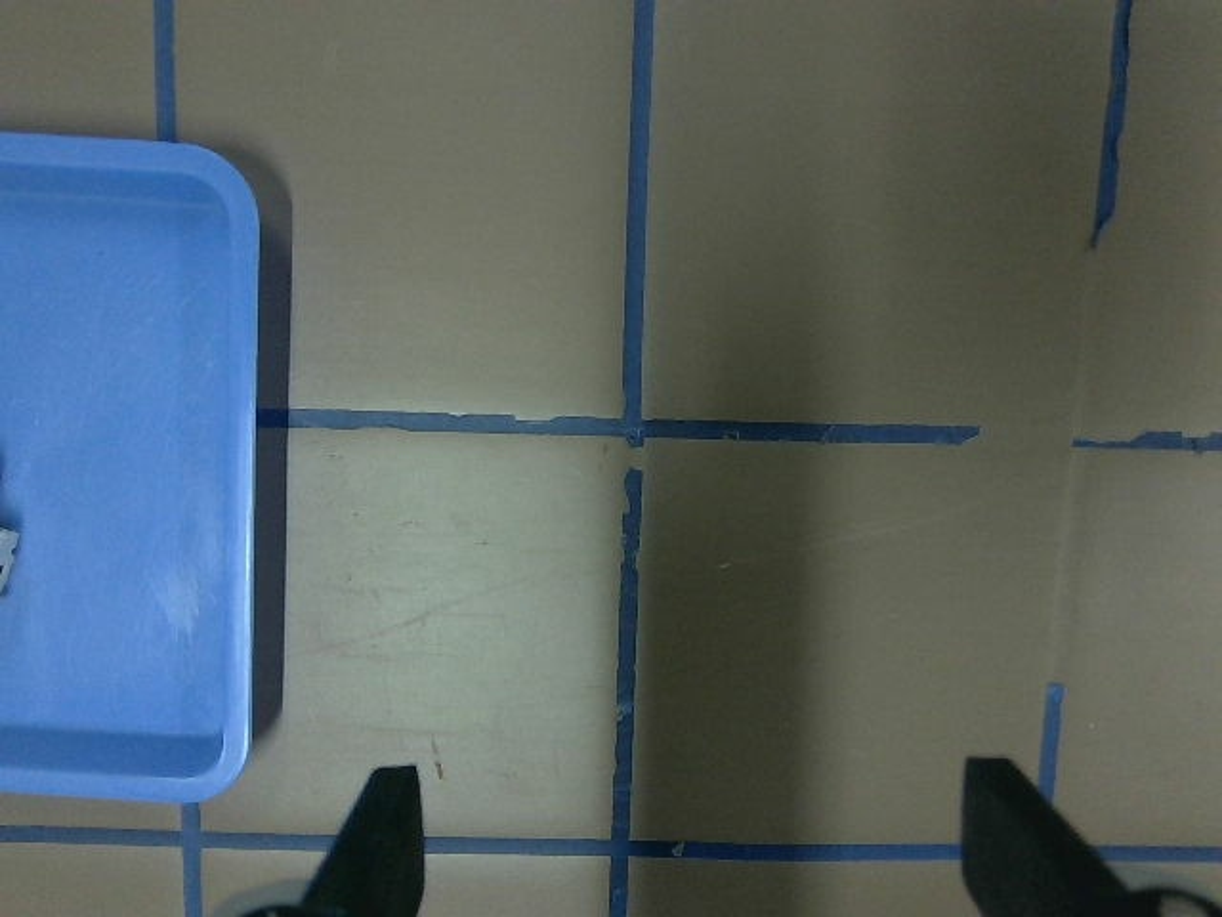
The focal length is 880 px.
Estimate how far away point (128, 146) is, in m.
0.42
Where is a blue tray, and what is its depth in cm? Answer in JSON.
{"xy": [128, 237], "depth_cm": 44.8}
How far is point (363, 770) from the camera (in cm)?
49.1
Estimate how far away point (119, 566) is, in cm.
47.1
